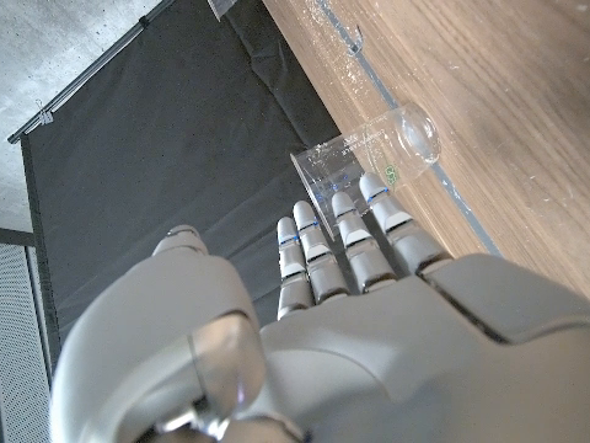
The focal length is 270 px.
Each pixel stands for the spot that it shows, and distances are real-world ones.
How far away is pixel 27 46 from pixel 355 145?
1.14 m

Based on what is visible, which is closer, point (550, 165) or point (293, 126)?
point (550, 165)

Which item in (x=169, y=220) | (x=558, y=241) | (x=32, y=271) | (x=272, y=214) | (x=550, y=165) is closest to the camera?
(x=550, y=165)

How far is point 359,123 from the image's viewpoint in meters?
0.45

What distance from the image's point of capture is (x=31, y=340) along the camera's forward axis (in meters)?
1.23

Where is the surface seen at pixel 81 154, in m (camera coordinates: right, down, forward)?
(-0.655, -0.188, 0.825)

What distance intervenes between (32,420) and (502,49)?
1744 millimetres

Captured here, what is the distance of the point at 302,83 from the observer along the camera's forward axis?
0.66 metres

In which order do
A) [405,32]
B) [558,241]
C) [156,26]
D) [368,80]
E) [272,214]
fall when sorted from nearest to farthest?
[558,241]
[405,32]
[368,80]
[272,214]
[156,26]

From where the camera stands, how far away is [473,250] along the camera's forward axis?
28.8cm

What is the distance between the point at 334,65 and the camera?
42.7 cm

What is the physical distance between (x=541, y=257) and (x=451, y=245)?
135mm

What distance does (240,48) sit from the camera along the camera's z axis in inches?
29.41

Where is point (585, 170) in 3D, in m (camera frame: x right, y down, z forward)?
(0.145, -0.023, 0.142)

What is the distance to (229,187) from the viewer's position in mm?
645

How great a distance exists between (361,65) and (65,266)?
0.85 m

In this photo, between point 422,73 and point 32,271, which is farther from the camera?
point 32,271

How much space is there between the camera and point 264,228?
596 mm

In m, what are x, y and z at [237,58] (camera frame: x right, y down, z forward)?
(-0.155, -0.401, 0.740)

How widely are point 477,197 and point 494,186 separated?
0.03 m

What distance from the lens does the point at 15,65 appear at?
85.7cm

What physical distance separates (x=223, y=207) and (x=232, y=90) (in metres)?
0.29

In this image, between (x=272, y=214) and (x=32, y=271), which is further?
(x=32, y=271)
